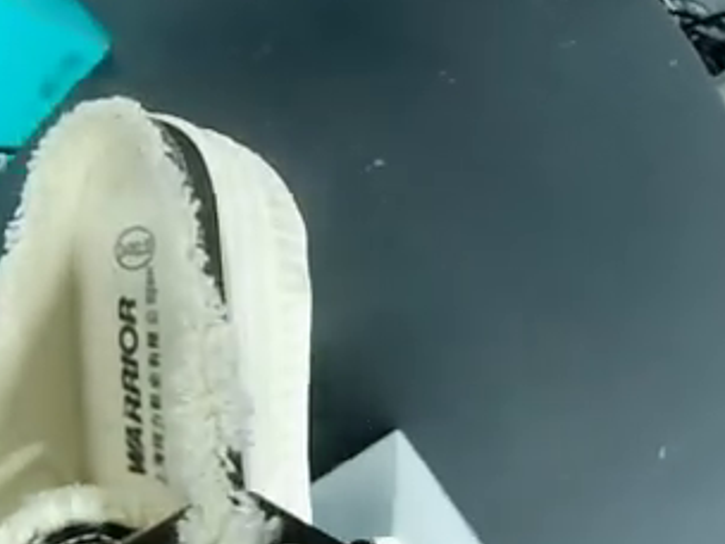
Between the point at (x=504, y=289) and the shoe at (x=125, y=382), the lens is nearest to the shoe at (x=125, y=382).
The Euclidean distance from the point at (x=456, y=464) to the shoe at (x=125, y=382) measures thirty centimetres.
Measured in 3D, the distance from the point at (x=480, y=175) to the point at (x=308, y=122) is thirteen centimetres.
The distance from the point at (x=466, y=51) to the point at (x=504, y=289) is seventeen centimetres.
